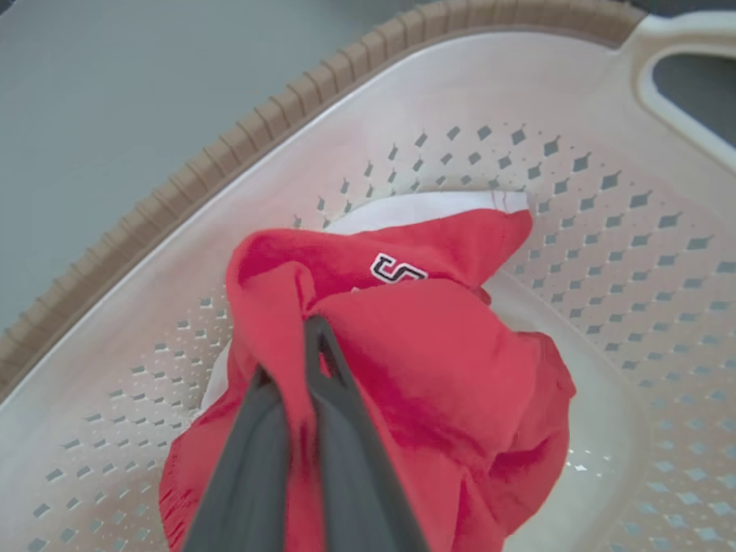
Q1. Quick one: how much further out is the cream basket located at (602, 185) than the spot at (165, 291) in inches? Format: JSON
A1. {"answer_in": 1.0}

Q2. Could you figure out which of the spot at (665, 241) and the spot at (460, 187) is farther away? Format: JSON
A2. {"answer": "spot at (460, 187)"}

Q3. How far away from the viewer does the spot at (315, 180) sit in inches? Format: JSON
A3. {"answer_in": 5.8}

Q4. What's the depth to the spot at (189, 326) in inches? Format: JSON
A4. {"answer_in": 5.9}

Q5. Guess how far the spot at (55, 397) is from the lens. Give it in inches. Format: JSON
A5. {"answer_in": 4.7}

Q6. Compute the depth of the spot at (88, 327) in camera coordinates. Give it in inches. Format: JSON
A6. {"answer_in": 4.5}

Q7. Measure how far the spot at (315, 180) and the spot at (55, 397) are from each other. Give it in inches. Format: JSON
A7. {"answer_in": 4.7}

